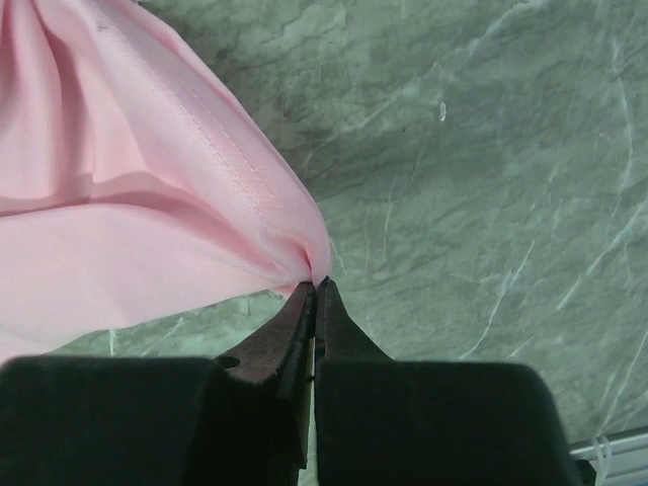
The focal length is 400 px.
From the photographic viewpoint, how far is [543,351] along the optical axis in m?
0.27

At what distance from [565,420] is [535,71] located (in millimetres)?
263

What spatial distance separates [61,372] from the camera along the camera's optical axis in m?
0.03

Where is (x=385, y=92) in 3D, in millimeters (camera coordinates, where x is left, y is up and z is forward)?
(-26, 72, 193)

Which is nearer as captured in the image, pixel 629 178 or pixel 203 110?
pixel 203 110

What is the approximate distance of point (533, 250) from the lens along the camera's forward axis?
0.24 m

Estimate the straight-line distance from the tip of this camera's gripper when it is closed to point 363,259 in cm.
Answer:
8.3

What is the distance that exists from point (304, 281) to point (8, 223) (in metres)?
0.15

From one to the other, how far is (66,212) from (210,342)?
105 mm

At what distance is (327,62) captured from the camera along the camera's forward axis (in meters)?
0.18

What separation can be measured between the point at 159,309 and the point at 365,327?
0.12 metres

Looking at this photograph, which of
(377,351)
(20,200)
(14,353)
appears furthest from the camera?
(14,353)

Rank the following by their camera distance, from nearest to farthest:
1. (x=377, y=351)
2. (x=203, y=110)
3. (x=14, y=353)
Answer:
(x=377, y=351), (x=203, y=110), (x=14, y=353)

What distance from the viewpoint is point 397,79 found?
19.1 centimetres

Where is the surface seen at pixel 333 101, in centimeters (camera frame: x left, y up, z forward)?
(-0.1, 6.7, 19.2)

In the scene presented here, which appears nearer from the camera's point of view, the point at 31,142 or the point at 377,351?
the point at 377,351

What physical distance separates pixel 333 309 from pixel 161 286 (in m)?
0.13

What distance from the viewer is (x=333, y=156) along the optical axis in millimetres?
202

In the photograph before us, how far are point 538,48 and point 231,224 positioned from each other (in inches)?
6.73

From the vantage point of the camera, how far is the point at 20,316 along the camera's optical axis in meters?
0.20

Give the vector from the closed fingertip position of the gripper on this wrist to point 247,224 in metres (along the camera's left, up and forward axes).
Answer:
(0.032, 0.026, 0.026)

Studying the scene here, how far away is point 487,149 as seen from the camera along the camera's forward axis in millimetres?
210

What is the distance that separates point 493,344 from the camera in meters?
0.27

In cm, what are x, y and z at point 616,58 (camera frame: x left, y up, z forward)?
(-14.4, 9.3, 19.9)

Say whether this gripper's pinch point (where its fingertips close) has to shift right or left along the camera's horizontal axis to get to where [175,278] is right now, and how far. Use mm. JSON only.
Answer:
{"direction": "left", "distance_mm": 75}

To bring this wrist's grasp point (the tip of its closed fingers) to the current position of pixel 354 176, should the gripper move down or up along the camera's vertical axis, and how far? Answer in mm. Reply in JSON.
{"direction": "up", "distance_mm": 52}

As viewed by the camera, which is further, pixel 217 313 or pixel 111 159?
pixel 217 313
